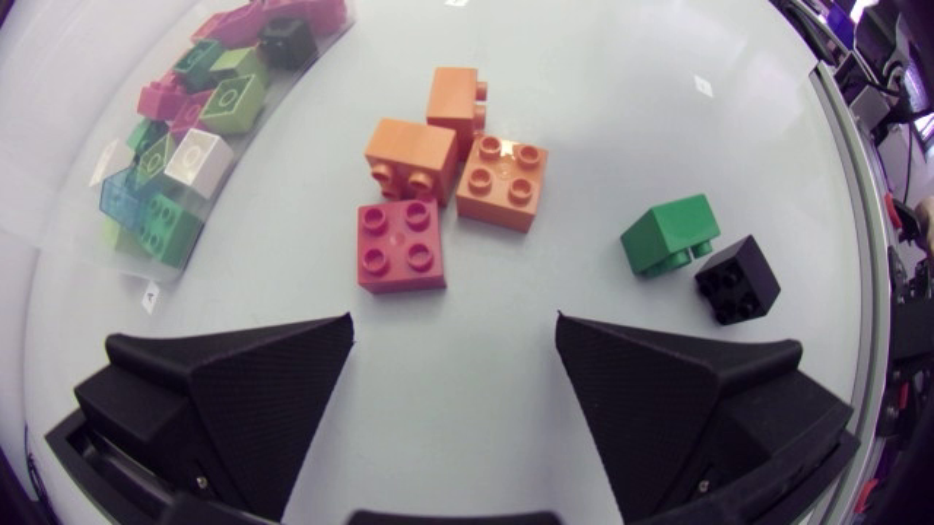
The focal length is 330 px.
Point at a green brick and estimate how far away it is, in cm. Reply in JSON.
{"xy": [670, 238], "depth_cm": 10.2}
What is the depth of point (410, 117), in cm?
16.4
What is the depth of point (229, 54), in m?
0.12
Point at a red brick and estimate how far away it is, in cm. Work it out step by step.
Location: (400, 244)
Edge pixels: (358, 250), (439, 242)
Size in pixels = √((439 − 358)² + (250 − 242)²) = 81 px
Physical size ≈ 3.0 cm
Distance = focal length × physical size ÷ size in pixels = 330 × 3.0 ÷ 81 = 12.2 cm
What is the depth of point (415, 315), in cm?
12.9
